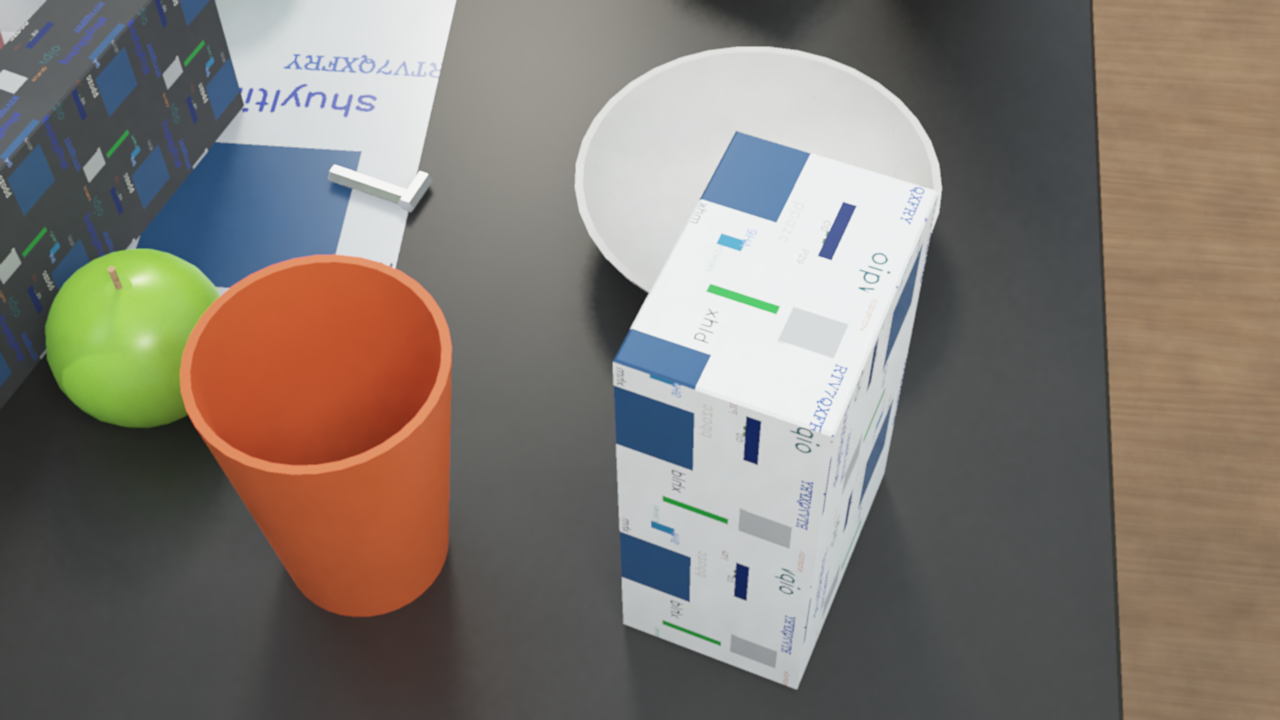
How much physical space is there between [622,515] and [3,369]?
10.06 inches

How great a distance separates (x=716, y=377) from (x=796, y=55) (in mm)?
280

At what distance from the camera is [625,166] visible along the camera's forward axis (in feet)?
2.271

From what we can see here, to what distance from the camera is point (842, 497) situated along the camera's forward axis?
1.696ft

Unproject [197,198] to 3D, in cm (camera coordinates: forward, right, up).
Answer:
(70.3, -17.9, 6.5)

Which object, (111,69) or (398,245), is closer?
(111,69)

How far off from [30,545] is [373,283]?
0.172 metres

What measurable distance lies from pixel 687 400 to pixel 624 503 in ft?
0.227

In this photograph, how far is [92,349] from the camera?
59.4 centimetres

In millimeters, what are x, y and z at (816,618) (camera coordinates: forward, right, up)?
(560, 57, -84)

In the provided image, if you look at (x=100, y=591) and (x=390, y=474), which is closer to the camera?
(x=390, y=474)

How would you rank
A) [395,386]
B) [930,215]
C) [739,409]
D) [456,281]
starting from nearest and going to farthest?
[739,409]
[930,215]
[395,386]
[456,281]

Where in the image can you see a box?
[764, 401]

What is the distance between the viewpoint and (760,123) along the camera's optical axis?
2.336 feet

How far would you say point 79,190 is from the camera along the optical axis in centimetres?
64.2

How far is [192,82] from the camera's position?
0.688 meters

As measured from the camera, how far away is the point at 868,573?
60.0 cm

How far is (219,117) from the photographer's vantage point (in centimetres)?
71.6
